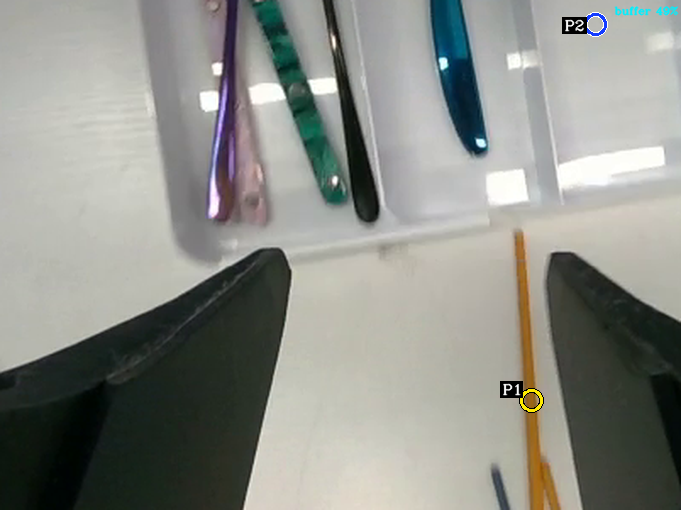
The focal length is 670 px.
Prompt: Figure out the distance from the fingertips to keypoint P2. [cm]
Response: The gap from the gripper tips to keypoint P2 is around 22.3 centimeters.

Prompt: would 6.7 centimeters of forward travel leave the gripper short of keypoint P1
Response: no

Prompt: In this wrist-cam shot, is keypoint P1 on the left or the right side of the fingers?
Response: To bring the tool in line with keypoint P1, nudge it right.

